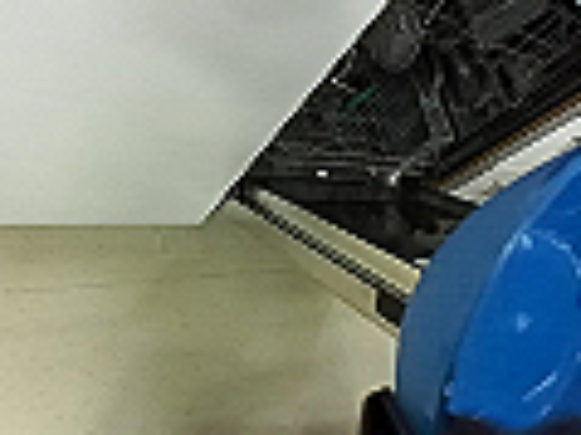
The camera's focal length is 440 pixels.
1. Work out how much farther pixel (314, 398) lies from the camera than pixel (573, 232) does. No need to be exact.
83 cm.
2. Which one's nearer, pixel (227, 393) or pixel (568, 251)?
Pixel (568, 251).
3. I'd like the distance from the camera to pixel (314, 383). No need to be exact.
102 cm.
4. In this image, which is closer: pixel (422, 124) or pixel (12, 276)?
Pixel (12, 276).
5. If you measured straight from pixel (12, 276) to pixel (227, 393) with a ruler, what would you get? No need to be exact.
45 cm.
